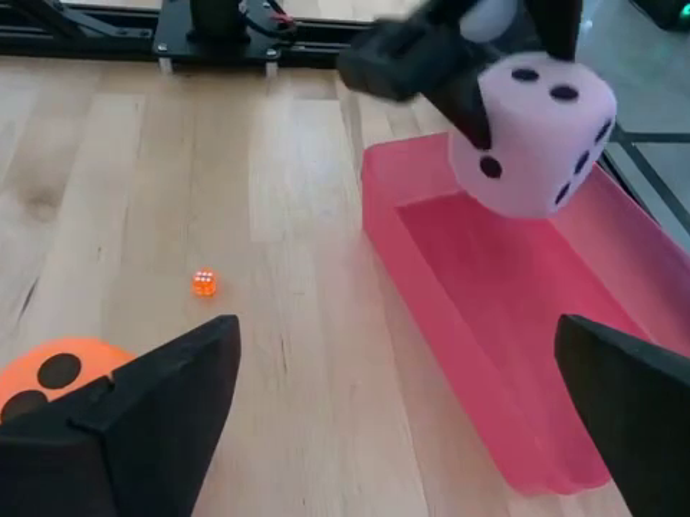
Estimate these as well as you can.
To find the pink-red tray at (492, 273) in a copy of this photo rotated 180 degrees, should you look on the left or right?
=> left
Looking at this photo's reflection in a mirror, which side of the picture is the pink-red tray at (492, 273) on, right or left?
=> left
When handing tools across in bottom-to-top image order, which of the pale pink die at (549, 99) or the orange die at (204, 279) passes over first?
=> the orange die
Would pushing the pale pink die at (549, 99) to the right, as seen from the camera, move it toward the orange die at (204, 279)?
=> no
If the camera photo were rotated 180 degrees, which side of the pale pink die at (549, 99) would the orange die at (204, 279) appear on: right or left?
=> right
